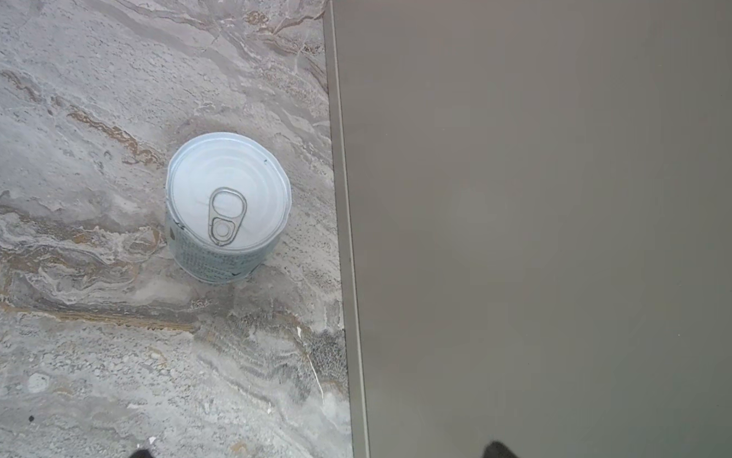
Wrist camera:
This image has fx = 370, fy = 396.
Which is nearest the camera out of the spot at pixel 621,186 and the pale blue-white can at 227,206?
The spot at pixel 621,186 is nearer the lens.
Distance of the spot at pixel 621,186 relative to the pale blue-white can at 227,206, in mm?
Looks like 181 mm.
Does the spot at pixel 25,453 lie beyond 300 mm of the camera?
no
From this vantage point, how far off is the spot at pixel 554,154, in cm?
Depth: 14.8 cm.
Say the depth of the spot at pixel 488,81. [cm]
Depth: 18.3 cm.
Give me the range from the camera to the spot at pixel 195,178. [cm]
Approximately 20.8 cm.
